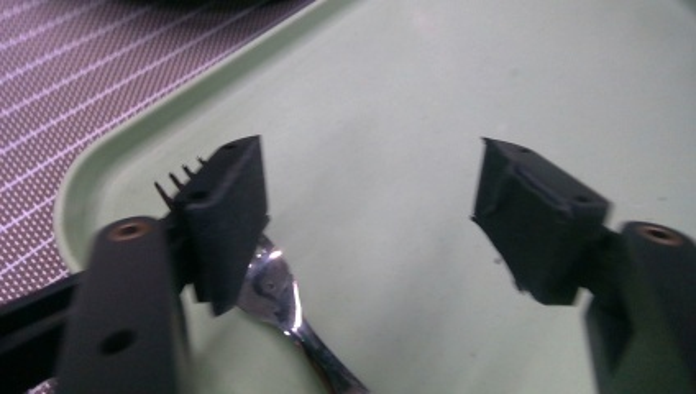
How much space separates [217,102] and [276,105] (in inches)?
0.97

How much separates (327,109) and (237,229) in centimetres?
9.1

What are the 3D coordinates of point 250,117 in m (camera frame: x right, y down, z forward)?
(-0.042, -0.034, 0.152)

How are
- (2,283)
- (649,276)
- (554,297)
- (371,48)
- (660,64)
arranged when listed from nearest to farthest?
1. (649,276)
2. (554,297)
3. (2,283)
4. (371,48)
5. (660,64)

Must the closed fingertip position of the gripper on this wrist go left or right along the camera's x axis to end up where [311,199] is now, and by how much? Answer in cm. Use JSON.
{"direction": "left", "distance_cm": 2.0}

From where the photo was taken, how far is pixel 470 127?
0.584 feet

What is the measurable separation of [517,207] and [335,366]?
0.286 ft

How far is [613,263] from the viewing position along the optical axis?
74mm

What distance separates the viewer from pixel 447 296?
15.0cm

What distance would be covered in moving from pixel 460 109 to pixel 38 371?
0.178 m

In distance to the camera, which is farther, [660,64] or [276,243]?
[660,64]

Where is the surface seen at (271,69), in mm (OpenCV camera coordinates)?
(-34, -57, 160)

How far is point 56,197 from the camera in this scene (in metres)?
0.119

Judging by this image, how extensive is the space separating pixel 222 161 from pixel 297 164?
0.061 metres

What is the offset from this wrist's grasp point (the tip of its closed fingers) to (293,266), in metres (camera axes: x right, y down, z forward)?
(-0.026, 0.032, 0.031)

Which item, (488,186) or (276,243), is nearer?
(488,186)

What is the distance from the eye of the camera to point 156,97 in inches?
5.83

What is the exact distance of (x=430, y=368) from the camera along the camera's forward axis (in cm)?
14.0

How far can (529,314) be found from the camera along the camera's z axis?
0.512ft

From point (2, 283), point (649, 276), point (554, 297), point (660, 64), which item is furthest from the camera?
point (660, 64)

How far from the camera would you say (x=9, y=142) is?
0.427 ft

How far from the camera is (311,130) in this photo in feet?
0.516

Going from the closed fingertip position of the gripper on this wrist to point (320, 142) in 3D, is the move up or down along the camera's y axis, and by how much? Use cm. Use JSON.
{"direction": "up", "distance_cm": 2.0}

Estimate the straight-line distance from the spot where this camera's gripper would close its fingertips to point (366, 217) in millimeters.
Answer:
46

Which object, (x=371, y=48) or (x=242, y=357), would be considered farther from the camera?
(x=371, y=48)

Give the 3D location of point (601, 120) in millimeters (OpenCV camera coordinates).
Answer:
(144, -44, 201)

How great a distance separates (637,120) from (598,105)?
0.027m
